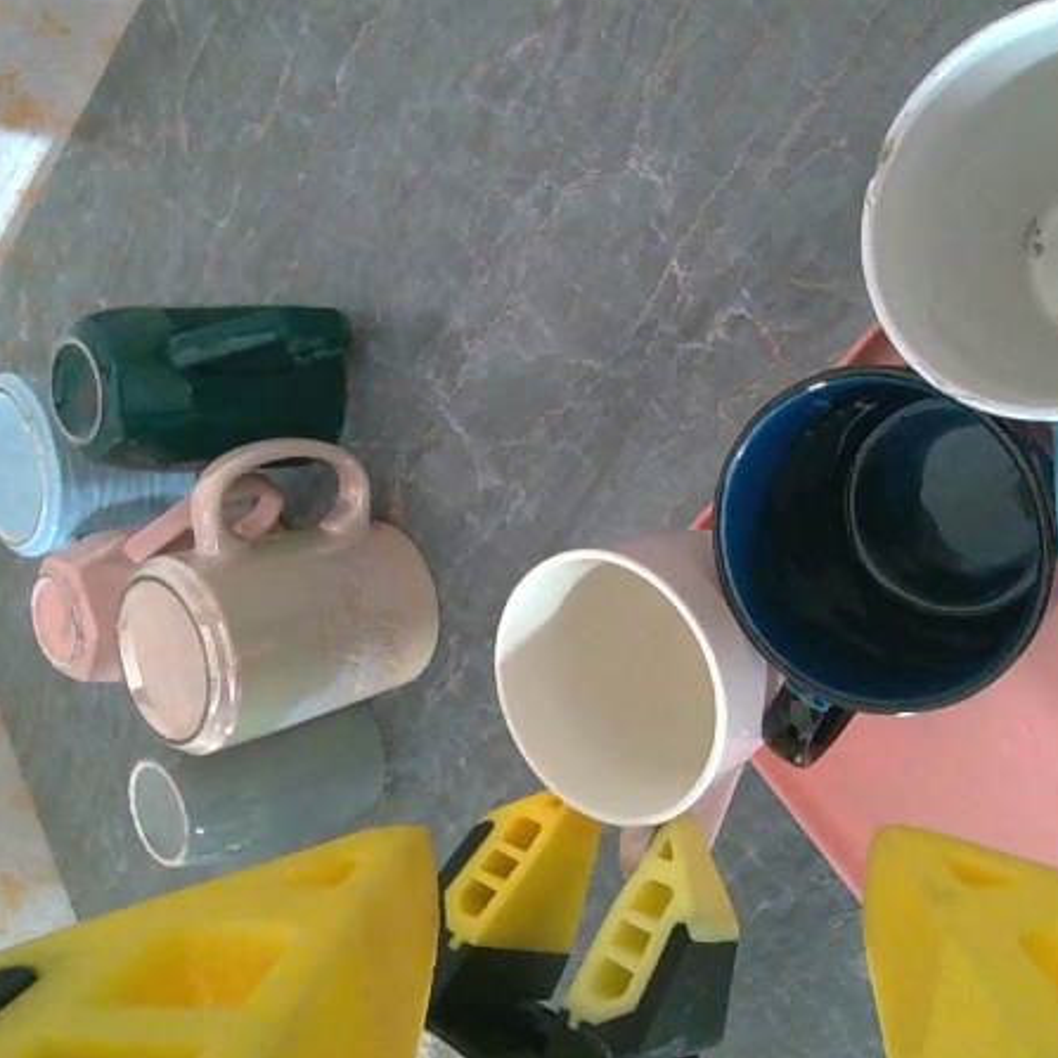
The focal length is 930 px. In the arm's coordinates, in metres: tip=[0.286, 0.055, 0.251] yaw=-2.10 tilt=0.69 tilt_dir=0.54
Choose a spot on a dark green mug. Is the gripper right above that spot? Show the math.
Dark green mug: pixel (152, 386)
Where the gripper would land: (1030, 598)
Error right in the picture ≈ -0.356 m
Error up in the picture ≈ 0.049 m
Picture right, in the arm's axes = (cos(yaw), sin(yaw)) = (cos(-2.10), sin(-2.10)) = (-0.505, -0.863)
Picture up, in the arm's axes = (-sin(yaw), cos(yaw)) = (0.863, -0.505)
Move = error right × picture right + error up × picture up = -0.356 × (-0.505, -0.863) + 0.049 × (0.863, -0.505) = (0.222, 0.282) m
Goal = tip + move = (0.286, 0.055) + (0.222, 0.282) = (0.508, 0.337) m
Distance to move = √(0.222² + 0.282²) = 0.359 m
Lined up (within 0.02 m)? 0.359 ≥ 0.02, so no
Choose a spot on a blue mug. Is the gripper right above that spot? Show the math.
Blue mug: pixel (884, 531)
Where the gripper would land: (1030, 598)
Error right in the picture ≈ -0.061 m
Error up in the picture ≈ 0.003 m
Picture right, in the arm's axes = (cos(yaw), sin(yaw)) = (cos(-2.10), sin(-2.10)) = (-0.505, -0.863)
Picture up, in the arm's axes = (-sin(yaw), cos(yaw)) = (0.863, -0.505)
Move = error right × picture right + error up × picture up = -0.061 × (-0.505, -0.863) + 0.003 × (0.863, -0.505) = (0.033, 0.051) m
Goal = tip + move = (0.286, 0.055) + (0.033, 0.051) = (0.319, 0.106) m
Distance to move = √(0.033² + 0.051²) = 0.061 m
Lined up (within 0.02 m)? 0.061 ≥ 0.02, so no
